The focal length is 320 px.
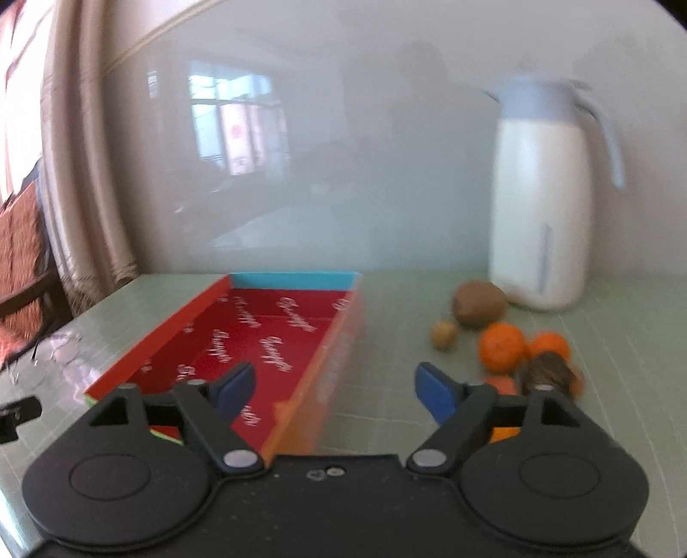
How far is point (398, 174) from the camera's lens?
1.395ft

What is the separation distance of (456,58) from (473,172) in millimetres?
167

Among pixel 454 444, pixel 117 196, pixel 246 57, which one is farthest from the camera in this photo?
pixel 117 196

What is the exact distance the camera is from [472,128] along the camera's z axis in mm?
363

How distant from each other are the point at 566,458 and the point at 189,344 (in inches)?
12.87

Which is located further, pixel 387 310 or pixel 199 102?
pixel 199 102

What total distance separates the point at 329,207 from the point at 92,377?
0.407 meters

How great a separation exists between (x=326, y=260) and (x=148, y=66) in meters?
0.569

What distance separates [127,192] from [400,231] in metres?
0.615

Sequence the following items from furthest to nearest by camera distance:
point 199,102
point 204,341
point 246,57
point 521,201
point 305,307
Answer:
point 199,102
point 246,57
point 305,307
point 204,341
point 521,201

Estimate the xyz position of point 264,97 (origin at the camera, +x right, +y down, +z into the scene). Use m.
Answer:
(-0.114, -0.309, 0.432)

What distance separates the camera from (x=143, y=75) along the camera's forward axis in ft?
1.537

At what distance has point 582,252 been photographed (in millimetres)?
277

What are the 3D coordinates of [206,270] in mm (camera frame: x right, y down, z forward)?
(-262, -45, 611)

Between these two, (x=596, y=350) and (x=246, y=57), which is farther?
(x=246, y=57)

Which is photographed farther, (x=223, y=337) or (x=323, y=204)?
(x=323, y=204)

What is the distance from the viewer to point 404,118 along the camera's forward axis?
388mm

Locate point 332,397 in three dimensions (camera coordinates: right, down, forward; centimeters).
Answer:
(-0.3, 8.2, 24.1)

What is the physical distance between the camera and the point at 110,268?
2.031 feet

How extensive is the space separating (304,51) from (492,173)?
12.89 inches

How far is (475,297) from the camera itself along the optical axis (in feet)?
0.969

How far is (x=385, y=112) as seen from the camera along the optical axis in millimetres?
392

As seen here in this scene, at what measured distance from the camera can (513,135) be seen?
0.883 ft
